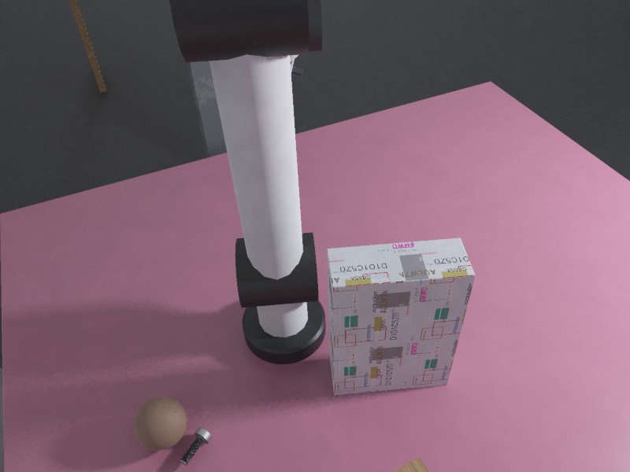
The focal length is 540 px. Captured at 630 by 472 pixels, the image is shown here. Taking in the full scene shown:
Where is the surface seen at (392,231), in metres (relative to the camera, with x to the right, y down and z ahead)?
(0.144, -0.008, 1.004)

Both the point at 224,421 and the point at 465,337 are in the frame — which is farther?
the point at 465,337

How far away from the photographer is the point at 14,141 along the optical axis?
7.684ft

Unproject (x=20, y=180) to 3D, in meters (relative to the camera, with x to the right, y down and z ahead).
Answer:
(-1.163, -0.219, 2.144)

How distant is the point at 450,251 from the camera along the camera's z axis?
0.638 m

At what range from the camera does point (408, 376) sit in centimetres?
75.0

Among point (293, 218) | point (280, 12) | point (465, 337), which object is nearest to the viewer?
point (280, 12)

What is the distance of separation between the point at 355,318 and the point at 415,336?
0.295 feet

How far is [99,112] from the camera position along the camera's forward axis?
2491mm

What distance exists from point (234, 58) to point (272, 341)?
45.4cm

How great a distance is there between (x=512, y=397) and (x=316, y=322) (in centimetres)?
29.6

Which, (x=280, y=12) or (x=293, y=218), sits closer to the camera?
(x=280, y=12)

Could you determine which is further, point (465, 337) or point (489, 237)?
point (489, 237)

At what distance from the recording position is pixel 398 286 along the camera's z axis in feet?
2.011

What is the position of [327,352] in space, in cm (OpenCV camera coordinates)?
(2.0, 17.6, 82.2)

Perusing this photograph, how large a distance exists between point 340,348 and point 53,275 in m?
0.564

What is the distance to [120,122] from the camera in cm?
242.7

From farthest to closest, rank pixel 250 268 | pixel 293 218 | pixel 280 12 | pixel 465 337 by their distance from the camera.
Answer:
pixel 465 337, pixel 250 268, pixel 293 218, pixel 280 12

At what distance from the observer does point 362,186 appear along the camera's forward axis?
3.611 feet

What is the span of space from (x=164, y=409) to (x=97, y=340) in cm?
22.6

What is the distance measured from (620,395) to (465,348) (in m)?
0.215

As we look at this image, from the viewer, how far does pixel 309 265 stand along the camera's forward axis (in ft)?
2.318

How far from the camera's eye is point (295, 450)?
2.344ft
